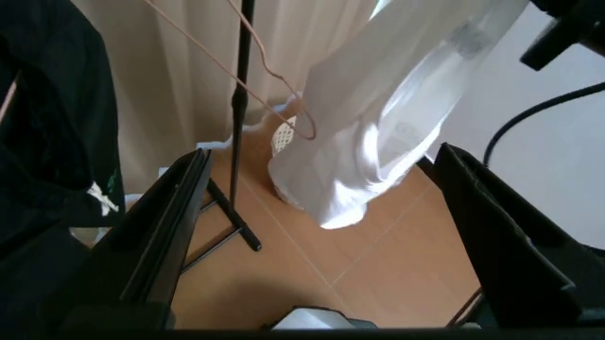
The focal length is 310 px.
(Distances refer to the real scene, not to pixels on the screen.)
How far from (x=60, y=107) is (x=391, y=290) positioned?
1292 millimetres

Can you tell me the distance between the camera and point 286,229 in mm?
1359

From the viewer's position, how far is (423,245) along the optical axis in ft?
4.674

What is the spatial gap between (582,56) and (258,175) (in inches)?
47.95

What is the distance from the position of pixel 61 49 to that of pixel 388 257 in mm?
1315

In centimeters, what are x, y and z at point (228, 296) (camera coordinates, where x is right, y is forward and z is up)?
(-27.9, 116.7, -49.2)

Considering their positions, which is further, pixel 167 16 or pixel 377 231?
pixel 377 231

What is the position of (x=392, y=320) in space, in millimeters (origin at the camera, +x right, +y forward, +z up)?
(368, 1239, -622)

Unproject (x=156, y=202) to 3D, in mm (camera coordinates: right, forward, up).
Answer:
(-55, 116, -13)

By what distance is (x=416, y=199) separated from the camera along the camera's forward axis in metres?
1.547

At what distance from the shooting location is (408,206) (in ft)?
4.989

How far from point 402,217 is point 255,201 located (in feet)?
2.301

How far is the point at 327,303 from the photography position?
4.021ft

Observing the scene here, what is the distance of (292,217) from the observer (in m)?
1.396

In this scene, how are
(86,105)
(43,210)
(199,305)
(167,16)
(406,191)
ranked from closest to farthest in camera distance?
(43,210) → (86,105) → (167,16) → (199,305) → (406,191)

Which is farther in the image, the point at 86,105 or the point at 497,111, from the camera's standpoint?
the point at 497,111

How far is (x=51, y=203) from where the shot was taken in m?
0.339

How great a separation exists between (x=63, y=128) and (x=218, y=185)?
3.324 ft

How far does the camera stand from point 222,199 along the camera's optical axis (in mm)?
1342

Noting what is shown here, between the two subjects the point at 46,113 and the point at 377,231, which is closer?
the point at 46,113

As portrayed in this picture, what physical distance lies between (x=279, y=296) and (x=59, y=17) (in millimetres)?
1085

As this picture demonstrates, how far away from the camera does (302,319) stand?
38.44 inches

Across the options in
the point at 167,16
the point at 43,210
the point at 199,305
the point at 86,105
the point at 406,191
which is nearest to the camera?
the point at 43,210
